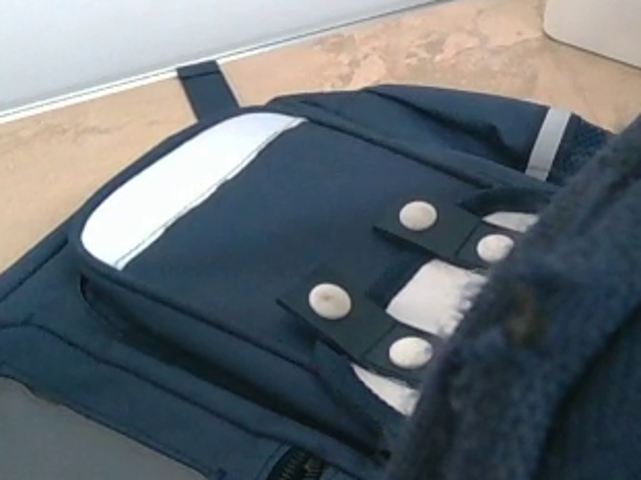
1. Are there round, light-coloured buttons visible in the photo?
Yes, there are.
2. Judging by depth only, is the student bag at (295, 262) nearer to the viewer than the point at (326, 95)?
Yes.
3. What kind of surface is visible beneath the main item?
A tan, marbled surface
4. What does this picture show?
A navy blue bag with pale trim, straps and round studs lies on a tan marbled surface, with dark fuzzy fabric in the right foreground.
